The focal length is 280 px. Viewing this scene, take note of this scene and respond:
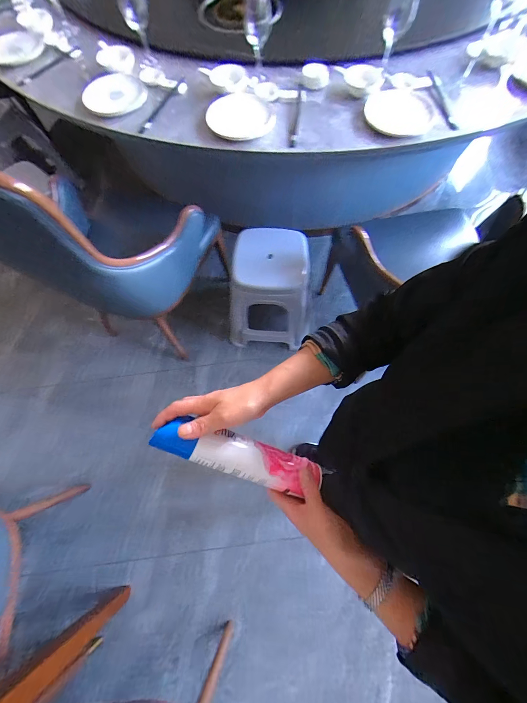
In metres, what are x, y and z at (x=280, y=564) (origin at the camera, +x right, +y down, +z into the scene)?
(0.067, 0.856, 1.132)

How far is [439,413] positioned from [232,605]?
1.124 m

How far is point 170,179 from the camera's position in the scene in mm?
1128

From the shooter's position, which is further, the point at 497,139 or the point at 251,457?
the point at 497,139

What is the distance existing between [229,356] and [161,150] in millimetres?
865

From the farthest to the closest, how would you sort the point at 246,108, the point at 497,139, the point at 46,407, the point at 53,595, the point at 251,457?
the point at 497,139, the point at 46,407, the point at 53,595, the point at 246,108, the point at 251,457

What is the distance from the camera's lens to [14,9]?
1.127 metres

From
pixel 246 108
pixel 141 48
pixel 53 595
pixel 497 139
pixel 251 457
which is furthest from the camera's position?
pixel 497 139

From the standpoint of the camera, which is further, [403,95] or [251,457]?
[403,95]

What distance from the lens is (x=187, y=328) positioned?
147.7 cm

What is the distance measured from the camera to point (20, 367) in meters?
1.450

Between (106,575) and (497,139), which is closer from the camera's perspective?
(106,575)

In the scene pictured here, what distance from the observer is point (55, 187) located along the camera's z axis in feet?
3.358

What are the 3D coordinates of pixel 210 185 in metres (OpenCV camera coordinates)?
(-0.215, -0.673, 1.137)

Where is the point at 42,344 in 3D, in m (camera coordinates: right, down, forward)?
(-1.186, -0.040, 1.508)

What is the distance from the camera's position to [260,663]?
1036 millimetres

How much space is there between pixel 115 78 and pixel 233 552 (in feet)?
5.640

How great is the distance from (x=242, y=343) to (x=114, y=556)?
103.6 centimetres

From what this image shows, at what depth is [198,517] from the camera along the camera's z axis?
1193 millimetres

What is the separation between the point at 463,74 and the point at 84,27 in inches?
57.07

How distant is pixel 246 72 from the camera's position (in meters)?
0.888

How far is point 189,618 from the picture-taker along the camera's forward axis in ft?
3.559

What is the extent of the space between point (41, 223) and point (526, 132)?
8.751ft
